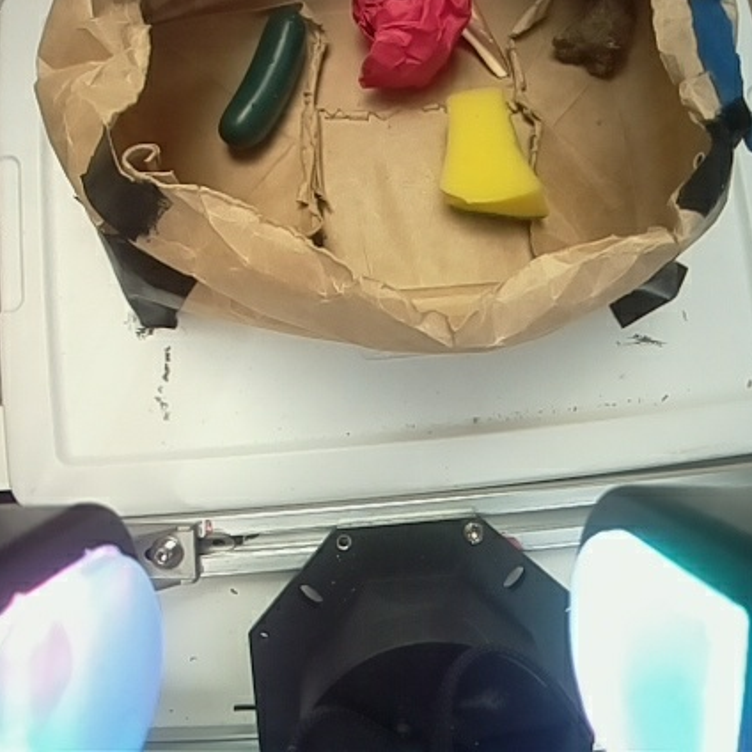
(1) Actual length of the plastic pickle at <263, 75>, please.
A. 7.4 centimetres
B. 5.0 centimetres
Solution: A
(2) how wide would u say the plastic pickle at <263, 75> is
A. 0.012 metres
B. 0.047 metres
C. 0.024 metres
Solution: C
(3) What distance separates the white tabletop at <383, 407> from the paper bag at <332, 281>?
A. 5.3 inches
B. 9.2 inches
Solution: A
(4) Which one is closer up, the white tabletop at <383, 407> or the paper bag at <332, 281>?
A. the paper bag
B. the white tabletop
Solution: A
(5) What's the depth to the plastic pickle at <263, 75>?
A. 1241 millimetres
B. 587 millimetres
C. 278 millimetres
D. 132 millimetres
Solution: C
